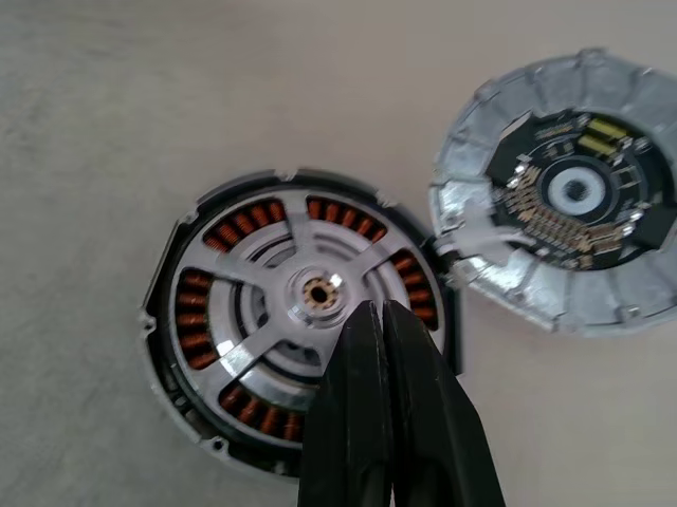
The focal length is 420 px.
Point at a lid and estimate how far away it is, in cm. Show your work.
Pixel: (553, 206)
Edges: (553, 59), (553, 330)
Span in pixels = 330 − 59 = 271 px
Real span ≈ 8.5 cm
Distance from the camera = focal length × real span ÷ span in pixels = 420 × 8.5 ÷ 271 = 13.2 cm
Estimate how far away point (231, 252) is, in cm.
11.6
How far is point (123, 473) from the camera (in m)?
0.105
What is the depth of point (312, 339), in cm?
9.6
